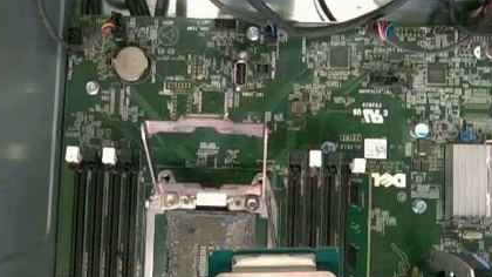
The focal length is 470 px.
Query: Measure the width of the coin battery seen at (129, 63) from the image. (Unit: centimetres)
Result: 2.3 centimetres
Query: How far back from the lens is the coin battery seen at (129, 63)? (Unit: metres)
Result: 0.272 metres
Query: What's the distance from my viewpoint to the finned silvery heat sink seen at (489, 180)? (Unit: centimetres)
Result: 26.0 centimetres
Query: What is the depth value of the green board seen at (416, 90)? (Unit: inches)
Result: 10.8 inches
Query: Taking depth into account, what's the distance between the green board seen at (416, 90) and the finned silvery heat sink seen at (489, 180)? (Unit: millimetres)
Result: 64 millimetres
